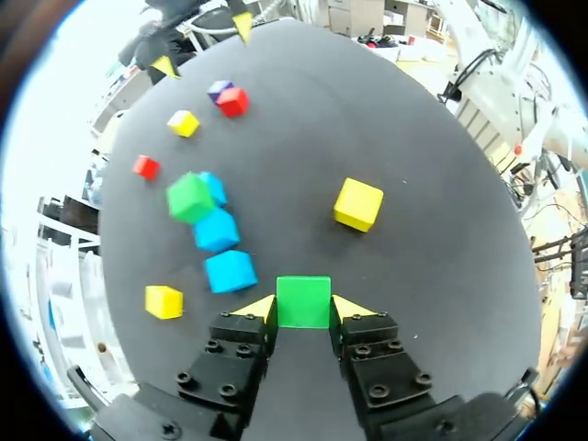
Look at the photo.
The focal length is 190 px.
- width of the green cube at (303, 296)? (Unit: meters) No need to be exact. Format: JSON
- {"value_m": 0.03}
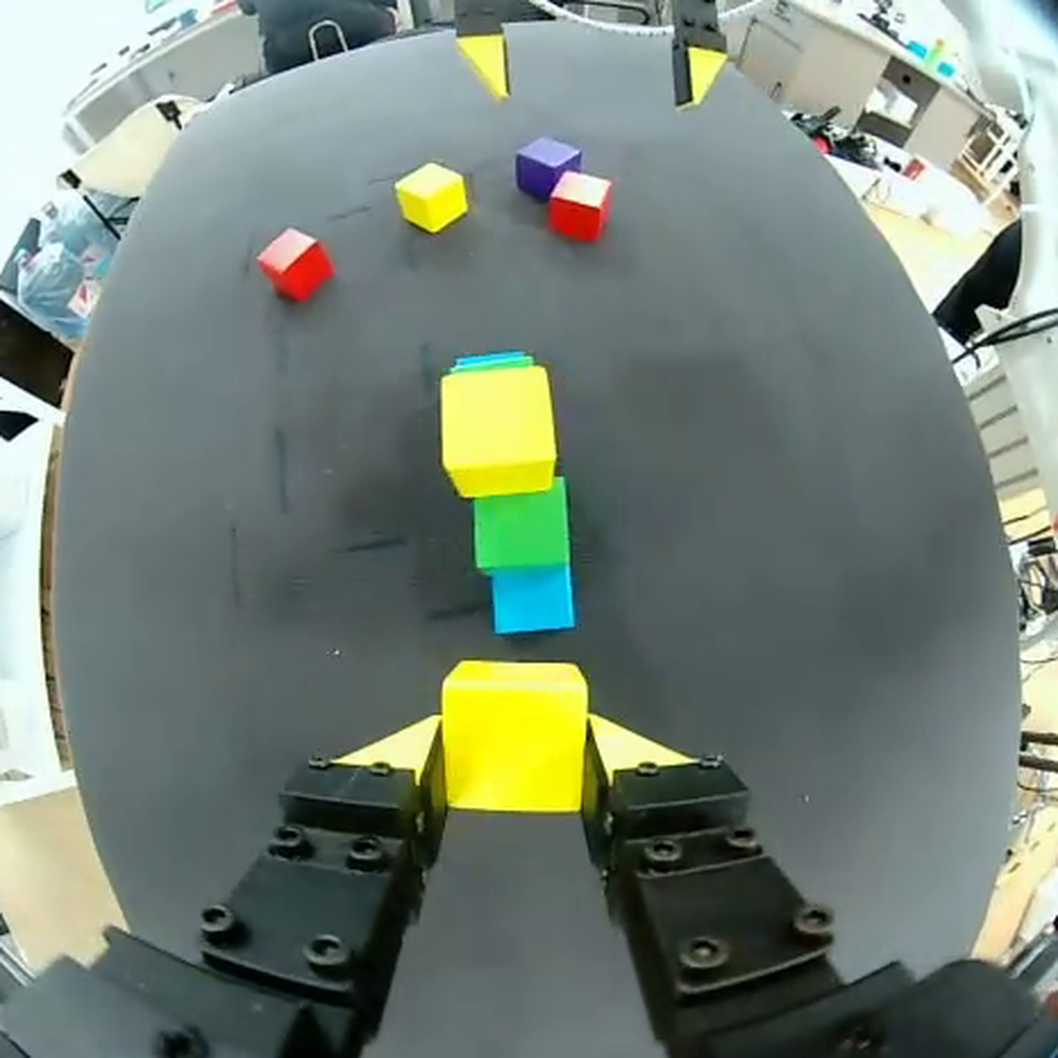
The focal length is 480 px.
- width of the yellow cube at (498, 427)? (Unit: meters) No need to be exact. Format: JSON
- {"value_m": 0.03}
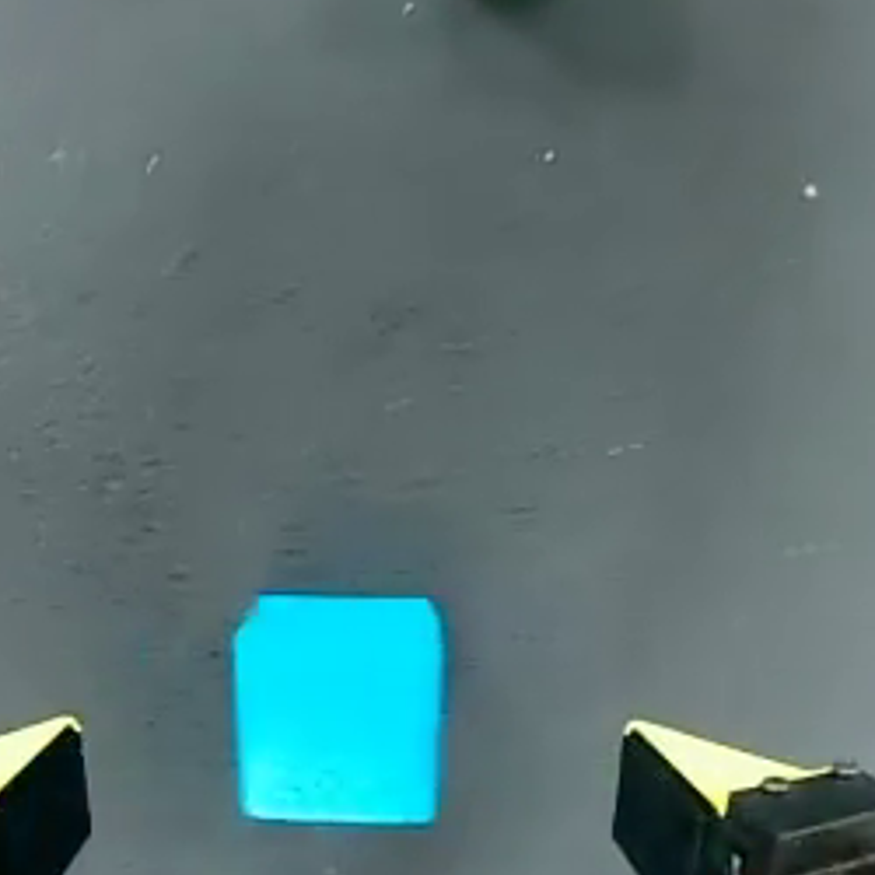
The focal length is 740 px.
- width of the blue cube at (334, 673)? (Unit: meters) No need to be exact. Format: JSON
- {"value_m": 0.03}
